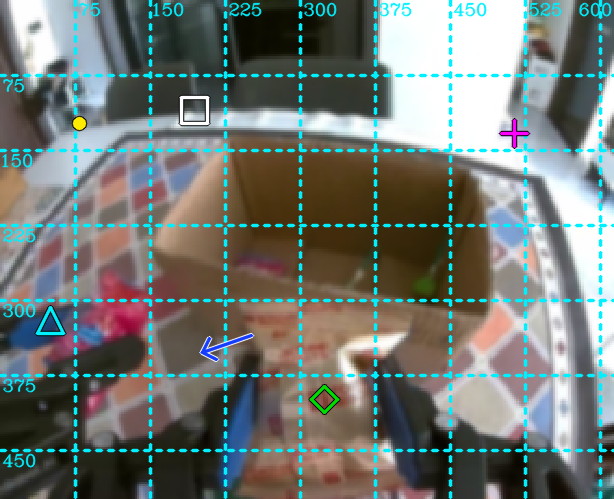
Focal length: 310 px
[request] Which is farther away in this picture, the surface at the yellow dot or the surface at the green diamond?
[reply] surface at the yellow dot
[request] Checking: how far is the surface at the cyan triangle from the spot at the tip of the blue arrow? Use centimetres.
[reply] 20.5
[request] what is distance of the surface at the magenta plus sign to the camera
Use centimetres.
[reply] 206.3
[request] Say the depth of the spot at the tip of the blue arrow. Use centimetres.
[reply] 30.7
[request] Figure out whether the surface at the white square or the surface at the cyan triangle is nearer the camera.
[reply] surface at the cyan triangle
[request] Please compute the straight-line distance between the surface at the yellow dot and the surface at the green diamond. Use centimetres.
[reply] 229.2
